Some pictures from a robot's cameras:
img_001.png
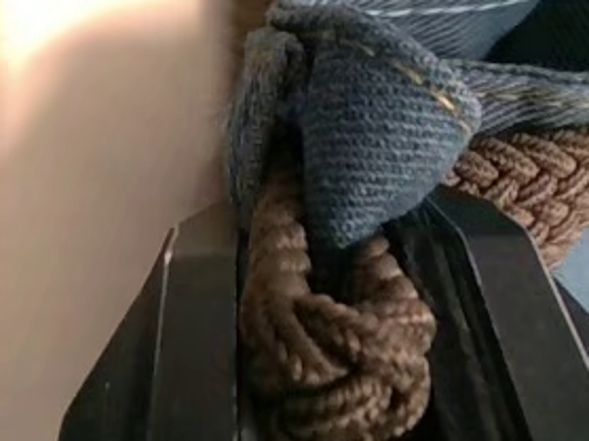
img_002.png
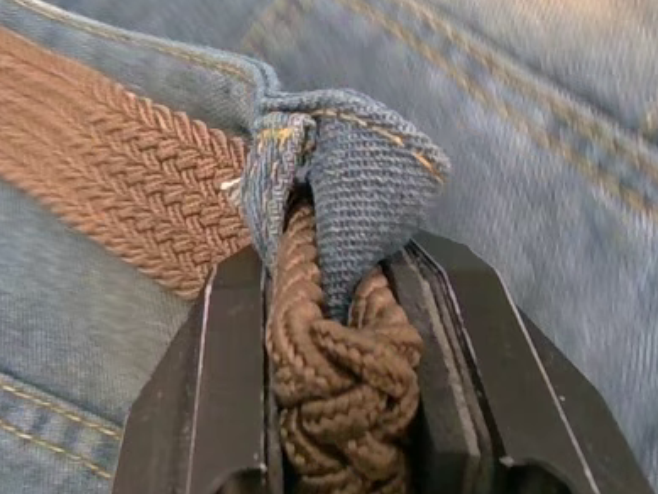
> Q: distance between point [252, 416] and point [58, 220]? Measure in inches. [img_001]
2.6 inches
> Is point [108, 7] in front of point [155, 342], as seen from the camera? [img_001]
no
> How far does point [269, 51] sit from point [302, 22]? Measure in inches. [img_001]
0.2 inches
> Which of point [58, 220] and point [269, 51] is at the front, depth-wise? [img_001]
point [269, 51]
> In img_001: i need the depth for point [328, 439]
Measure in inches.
2.5 inches
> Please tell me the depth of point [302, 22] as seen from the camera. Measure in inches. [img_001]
3.2 inches
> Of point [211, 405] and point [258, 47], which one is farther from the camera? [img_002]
point [258, 47]
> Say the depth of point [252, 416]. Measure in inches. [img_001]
2.5 inches
